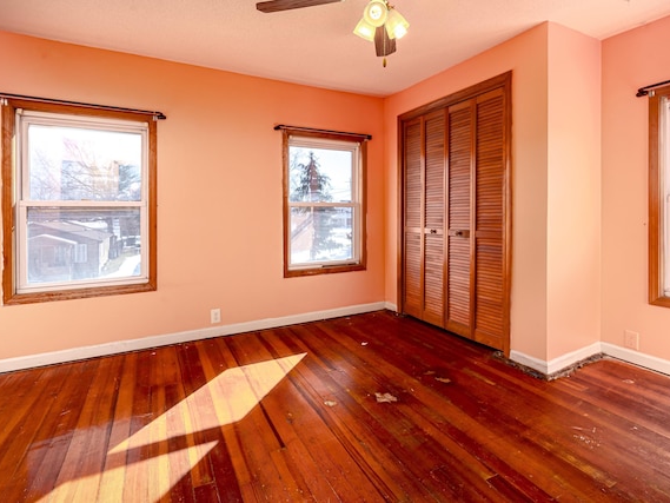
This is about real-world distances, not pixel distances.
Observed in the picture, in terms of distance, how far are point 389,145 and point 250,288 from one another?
2.30m

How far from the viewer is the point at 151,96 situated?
126 inches

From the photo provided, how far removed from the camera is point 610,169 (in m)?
2.79

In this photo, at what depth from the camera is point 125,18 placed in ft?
8.40

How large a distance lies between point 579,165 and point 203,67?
3337 mm

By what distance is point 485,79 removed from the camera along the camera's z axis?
300 centimetres

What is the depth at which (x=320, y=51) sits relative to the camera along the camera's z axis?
3.04 metres

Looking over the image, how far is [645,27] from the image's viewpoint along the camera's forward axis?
254cm

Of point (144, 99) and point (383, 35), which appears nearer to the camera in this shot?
point (383, 35)

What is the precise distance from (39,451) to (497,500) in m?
2.21

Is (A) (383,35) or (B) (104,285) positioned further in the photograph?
(B) (104,285)

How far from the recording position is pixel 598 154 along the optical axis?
111 inches

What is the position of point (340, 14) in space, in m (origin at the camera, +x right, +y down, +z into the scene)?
(0.04, -1.63, 2.48)

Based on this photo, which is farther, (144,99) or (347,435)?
(144,99)

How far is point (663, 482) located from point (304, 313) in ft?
9.89

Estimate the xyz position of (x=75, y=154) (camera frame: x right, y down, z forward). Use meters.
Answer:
(-2.12, -0.79, 3.02)

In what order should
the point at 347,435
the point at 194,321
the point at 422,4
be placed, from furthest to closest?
the point at 194,321, the point at 422,4, the point at 347,435

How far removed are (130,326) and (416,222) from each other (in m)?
2.96

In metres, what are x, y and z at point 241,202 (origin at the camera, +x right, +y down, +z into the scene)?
(-0.92, -0.49, 3.59)

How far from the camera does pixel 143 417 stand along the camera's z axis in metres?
2.17

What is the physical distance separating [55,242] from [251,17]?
2343 mm

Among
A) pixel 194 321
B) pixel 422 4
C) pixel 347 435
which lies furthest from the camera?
pixel 194 321

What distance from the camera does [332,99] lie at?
3978mm
